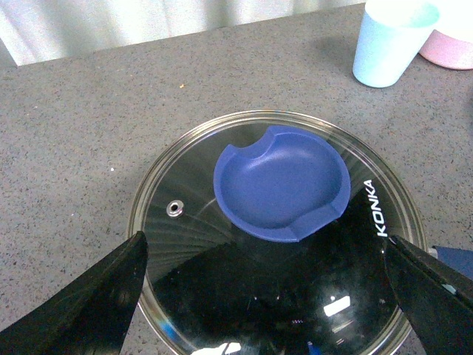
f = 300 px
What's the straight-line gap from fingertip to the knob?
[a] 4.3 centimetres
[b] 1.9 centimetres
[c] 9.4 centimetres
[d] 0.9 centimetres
[a]
